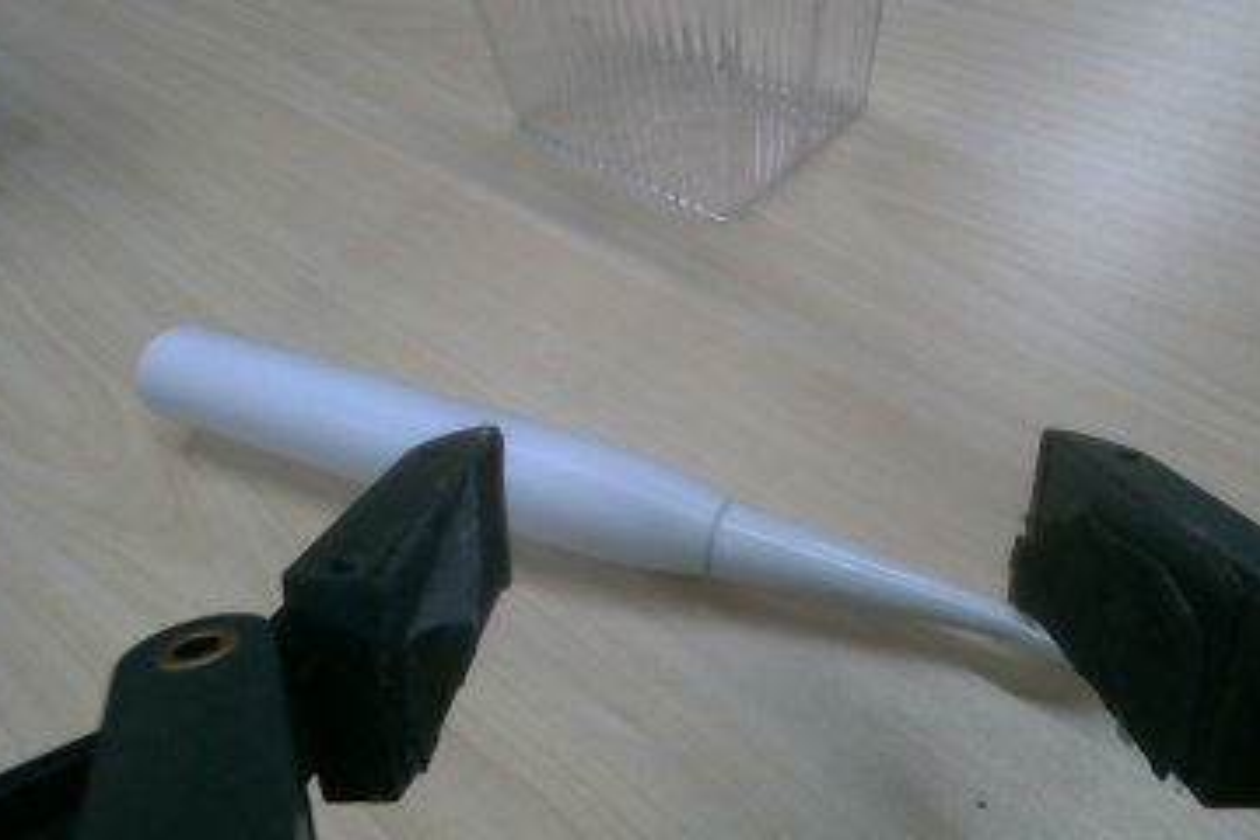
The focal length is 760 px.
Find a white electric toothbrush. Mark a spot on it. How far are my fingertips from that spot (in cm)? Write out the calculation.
Where the fingertips would meet: at (755, 464), depth ≈ 11.2 cm
White electric toothbrush: at (600, 502), depth ≈ 15.5 cm
Ahead = object depth - fingertip depth = 15.5 - 11.2 = 4.3 cm
Right of the fingertips ≈ -2.8 cm
Down from the fingertips ≈ 1.0 cm
Total distance = sqrt(ahead^2 + right^2 + down^2) = sqrt(4.3^2 + (-2.8)^2 + 1.0^2) = 5.2 cm
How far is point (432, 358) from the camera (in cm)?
20.8
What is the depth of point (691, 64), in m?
0.188
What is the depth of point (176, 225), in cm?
25.3
